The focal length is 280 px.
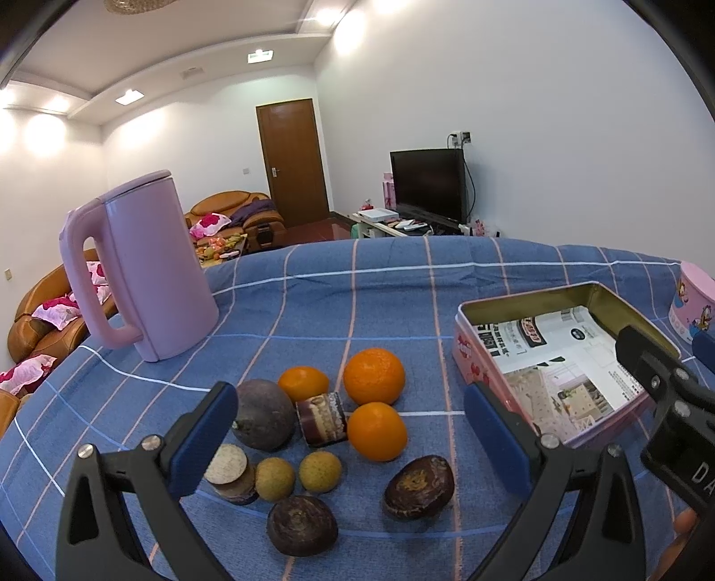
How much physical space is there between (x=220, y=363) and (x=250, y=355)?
3.6cm

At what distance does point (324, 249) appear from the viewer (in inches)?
13.80

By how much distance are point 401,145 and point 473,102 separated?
91.4 centimetres

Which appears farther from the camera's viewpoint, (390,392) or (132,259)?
(132,259)

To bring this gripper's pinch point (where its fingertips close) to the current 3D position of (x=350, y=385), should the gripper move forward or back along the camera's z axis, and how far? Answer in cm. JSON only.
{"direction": "forward", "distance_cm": 6.4}

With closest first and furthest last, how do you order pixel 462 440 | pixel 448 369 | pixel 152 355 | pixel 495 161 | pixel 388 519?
pixel 388 519 < pixel 462 440 < pixel 448 369 < pixel 152 355 < pixel 495 161

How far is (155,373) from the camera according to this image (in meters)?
0.258

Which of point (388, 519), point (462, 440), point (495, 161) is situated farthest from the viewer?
point (495, 161)

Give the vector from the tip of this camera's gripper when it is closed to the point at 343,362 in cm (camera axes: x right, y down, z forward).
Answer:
(-0.5, 1.8, 11.9)

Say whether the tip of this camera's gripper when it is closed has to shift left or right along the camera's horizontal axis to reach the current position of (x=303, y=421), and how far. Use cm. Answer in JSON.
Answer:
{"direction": "left", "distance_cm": 2.9}

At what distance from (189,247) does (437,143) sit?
6.044 ft

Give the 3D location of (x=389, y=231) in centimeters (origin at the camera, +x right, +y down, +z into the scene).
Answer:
(27.7, -50.9, 181.6)

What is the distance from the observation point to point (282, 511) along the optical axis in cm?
11.3

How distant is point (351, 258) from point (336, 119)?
144.85 inches

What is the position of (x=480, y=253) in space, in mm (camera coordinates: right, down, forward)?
(157, -62, 298)

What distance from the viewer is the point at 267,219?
3.058 metres

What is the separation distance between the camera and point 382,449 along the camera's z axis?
0.483ft

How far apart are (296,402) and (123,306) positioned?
9.41 inches

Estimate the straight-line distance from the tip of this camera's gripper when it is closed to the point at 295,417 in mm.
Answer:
69

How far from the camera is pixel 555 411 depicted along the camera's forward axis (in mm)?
156

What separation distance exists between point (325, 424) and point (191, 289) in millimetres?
247

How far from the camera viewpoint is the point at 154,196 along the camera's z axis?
0.746ft

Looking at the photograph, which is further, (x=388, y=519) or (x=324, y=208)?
(x=324, y=208)

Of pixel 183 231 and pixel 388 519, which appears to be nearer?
pixel 388 519

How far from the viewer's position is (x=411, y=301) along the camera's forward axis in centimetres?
29.8

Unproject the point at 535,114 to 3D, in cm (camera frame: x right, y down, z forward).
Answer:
(87.2, -89.4, 81.6)

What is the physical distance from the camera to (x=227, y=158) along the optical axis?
3393 mm
